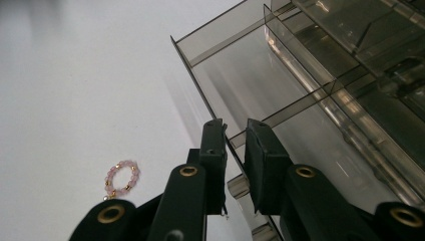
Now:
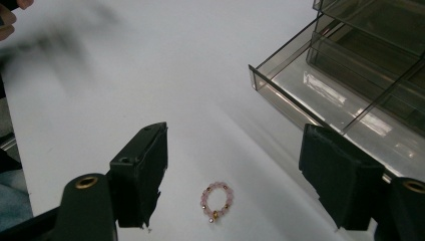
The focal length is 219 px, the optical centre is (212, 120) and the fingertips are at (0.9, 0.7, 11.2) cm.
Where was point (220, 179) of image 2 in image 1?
[132, 157]
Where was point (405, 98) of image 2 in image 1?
[337, 101]
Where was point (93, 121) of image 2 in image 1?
[45, 74]
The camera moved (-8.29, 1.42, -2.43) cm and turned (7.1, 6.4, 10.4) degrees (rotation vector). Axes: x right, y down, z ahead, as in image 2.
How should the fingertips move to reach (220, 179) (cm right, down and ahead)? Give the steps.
Match in image 1: (132, 157)
Lens distortion: small
Without the rotation = (132, 157) rotated by (-7.1, -6.4, -10.4) degrees = (111, 206)
Shift in x = 111 − 220 = -109 px
Pixels from centre = 111 − 212 = -101 px
Depth = (focal length × move right − pixels from centre × move ahead) ÷ shift = (219 × (-8.29) − (-101) × (-2.43)) ÷ (-109) = (-1815.51 − 245.43) ÷ (-109) = -2060.94 ÷ (-109) = 18.9 cm
Right of the camera = (x − centre x) × depth ÷ focal length = (220 − 212) × 18.9 ÷ 219 = 0.7 cm
Down from the camera = (y − centre y) × depth ÷ focal length = (179 − 120) × 18.9 ÷ 219 = 5.1 cm
From the fingertips = (right, down, depth) − fingertips = (0.7, 5.1, 18.9) − (0.9, 0.7, 11.2) = (-0.2, 4.4, 7.7) cm
Is that point where the fingertips would close? no
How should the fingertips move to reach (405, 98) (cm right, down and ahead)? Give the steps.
Match in image 1: (337, 101)
Lens distortion: small
Without the rotation = (337, 101) rotated by (-7.1, -6.4, -10.4) degrees = (303, 110)
Shift in x = 303 − 405 = -102 px
Pixels from centre = 303 − 212 = 91 px
Depth = (focal length × move right − pixels from centre × move ahead) ÷ shift = (219 × (-8.29) − 91 × (-2.43)) ÷ (-102) = (-1815.51 − (-221.13)) ÷ (-102) = -1594.38 ÷ (-102) = 15.6 cm
Right of the camera ≈ 13.9 cm
Down from the camera ≈ -1.6 cm
From the fingertips = (right, down, depth) − fingertips = (13.9, -1.6, 15.6) − (0.9, 0.7, 11.2) = (13.0, -2.3, 4.4) cm
Is that point where the fingertips would close? no
